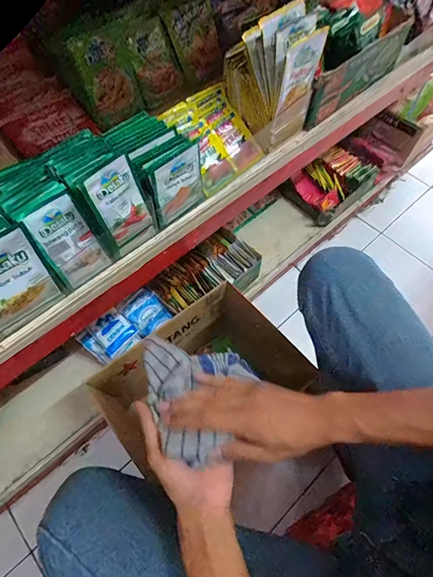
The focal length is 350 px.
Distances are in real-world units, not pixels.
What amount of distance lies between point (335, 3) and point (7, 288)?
69.3 centimetres

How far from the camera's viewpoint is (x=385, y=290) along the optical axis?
450 mm

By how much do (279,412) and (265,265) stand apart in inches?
24.58

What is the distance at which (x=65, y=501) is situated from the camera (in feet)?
1.364

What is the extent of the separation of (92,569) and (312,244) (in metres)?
0.854

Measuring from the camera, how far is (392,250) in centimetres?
107.1

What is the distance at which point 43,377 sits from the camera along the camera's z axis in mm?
815

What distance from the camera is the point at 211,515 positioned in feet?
1.116

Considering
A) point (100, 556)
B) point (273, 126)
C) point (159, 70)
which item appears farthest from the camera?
point (159, 70)

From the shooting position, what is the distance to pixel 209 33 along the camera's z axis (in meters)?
0.610

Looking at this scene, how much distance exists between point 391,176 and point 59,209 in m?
0.973

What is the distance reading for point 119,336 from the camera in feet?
2.425

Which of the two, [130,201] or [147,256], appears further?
[147,256]

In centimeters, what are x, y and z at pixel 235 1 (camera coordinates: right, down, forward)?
(3.7, -56.1, 67.6)

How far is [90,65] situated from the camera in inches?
19.27

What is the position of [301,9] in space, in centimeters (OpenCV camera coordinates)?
(10.6, -35.0, 43.3)

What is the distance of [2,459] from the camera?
2.395 feet

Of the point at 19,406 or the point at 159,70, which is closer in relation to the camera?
the point at 159,70

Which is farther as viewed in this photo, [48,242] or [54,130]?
[54,130]

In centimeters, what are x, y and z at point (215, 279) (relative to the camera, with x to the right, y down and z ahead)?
(-0.3, -2.2, 82.7)

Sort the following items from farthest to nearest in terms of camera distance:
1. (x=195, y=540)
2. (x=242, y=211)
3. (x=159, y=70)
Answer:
(x=242, y=211), (x=159, y=70), (x=195, y=540)

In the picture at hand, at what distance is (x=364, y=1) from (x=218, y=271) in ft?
1.865

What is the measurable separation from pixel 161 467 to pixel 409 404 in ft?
0.876
